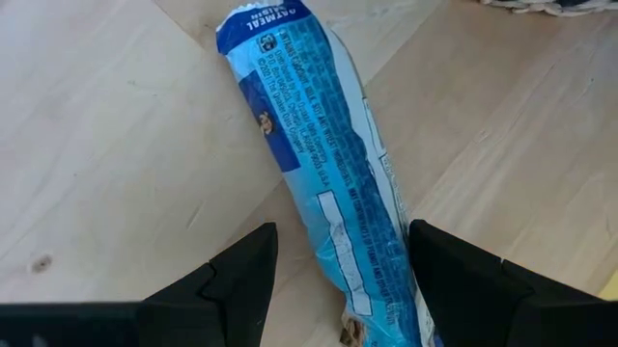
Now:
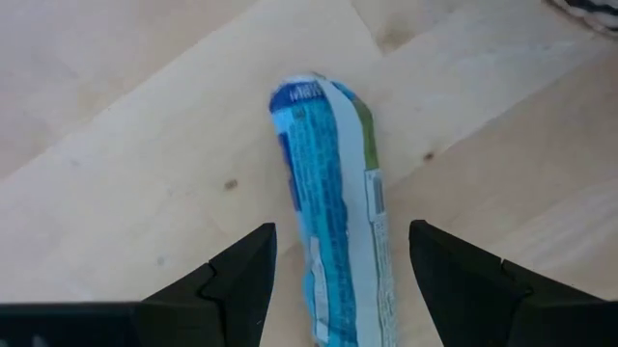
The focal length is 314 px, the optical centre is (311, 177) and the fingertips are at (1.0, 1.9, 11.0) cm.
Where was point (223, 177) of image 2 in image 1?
[26, 257]
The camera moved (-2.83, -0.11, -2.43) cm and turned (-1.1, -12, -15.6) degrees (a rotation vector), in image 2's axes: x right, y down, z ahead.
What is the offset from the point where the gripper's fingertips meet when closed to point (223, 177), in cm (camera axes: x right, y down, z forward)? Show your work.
Same point in image 1: (26, 257)
Lens distortion: small
With the camera's turn undone = (26, 257) rotated by (1.1, 12, 15.6) degrees = (120, 180)
Disparity in x = 120 - 223 = -103 px
Pixels from centre = 120 - 311 = -191 px
Depth = (focal length * move right - pixels from centre * move ahead) / disparity = (314 * (-2.83) - (-191) * (-2.43)) / (-103) = (-888.62 - 464.13) / (-103) = -1352.75 / (-103) = 13.1 cm
Right of the camera = (x - centre x) * depth / focal length = (223 - 311) * 13.1 / 314 = -3.7 cm
Down from the camera = (y - centre y) * depth / focal length = (177 - 177) * 13.1 / 314 = 0.0 cm
Offset = (right, down, depth) - fingertips = (-3.7, 0.0, 13.1) - (1.0, 1.9, 11.0) = (-4.7, -1.9, 2.1) cm
Between the fingers? no
